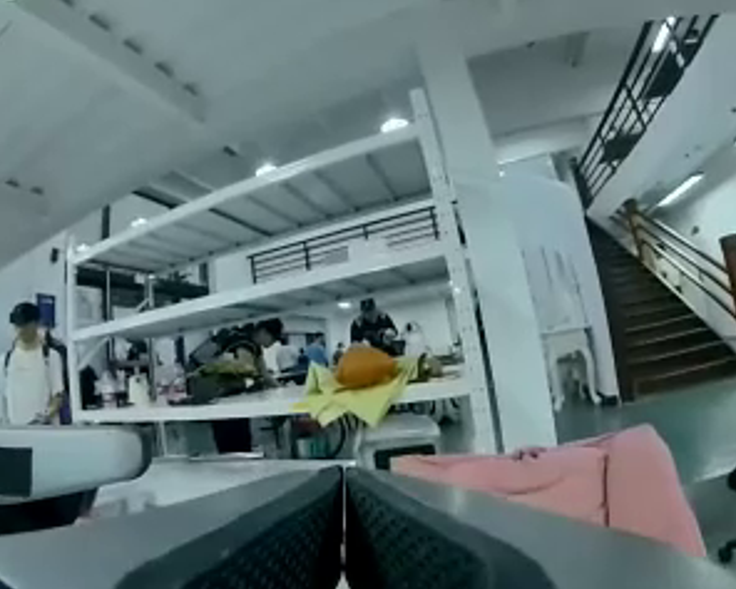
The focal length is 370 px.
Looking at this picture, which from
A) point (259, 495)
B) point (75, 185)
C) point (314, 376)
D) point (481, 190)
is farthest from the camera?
point (75, 185)

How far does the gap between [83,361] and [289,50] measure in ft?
6.964

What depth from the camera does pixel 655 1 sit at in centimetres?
144.2

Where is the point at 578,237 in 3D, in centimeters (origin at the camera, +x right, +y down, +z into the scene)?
(195.6, -52.7, 323.8)

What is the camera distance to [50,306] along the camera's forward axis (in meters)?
4.178

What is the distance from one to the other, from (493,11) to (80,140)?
2.837m

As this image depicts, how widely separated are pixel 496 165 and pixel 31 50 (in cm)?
245.3

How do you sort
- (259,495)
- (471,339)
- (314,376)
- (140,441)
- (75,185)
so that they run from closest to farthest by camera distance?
(259,495) → (140,441) → (471,339) → (314,376) → (75,185)

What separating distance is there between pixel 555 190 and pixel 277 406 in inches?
131.48

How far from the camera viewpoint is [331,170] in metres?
1.384

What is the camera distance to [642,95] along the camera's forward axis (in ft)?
11.468

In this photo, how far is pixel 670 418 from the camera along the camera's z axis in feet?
7.770

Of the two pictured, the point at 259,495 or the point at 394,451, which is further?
the point at 394,451

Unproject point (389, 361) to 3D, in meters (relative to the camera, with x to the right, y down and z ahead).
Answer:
(0.067, 0.211, 1.167)

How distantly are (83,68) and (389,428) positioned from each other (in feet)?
8.122

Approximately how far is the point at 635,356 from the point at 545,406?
248.6cm

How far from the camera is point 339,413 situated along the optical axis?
1160 millimetres

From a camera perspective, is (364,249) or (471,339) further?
(364,249)

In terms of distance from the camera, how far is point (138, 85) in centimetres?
171.0

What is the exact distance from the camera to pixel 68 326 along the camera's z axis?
5.501 ft

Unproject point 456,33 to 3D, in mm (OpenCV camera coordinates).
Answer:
(473, -1364, 1712)

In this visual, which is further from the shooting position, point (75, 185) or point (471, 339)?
point (75, 185)

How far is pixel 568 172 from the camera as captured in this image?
5.507 m
